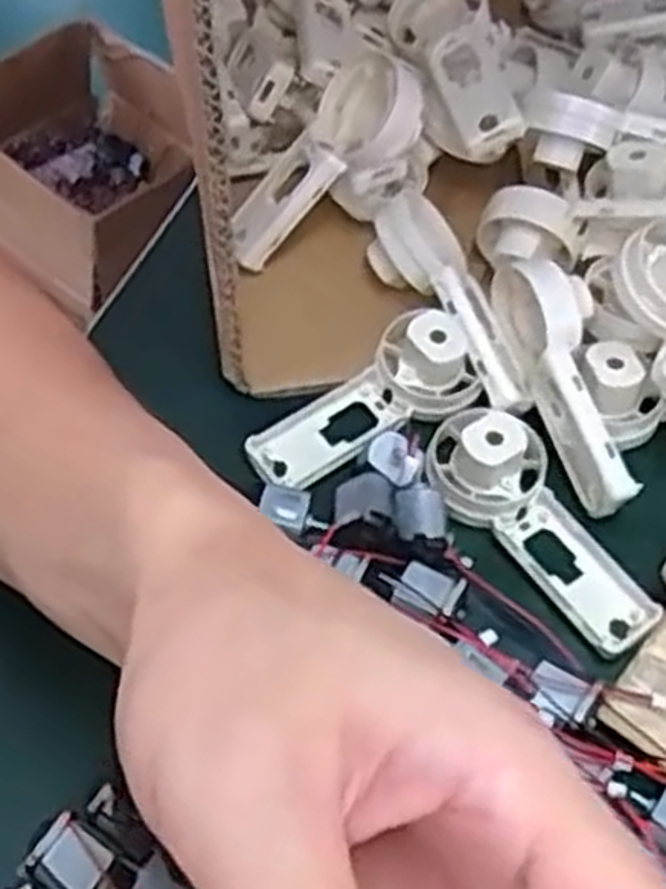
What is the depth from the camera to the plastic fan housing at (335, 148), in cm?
41.5
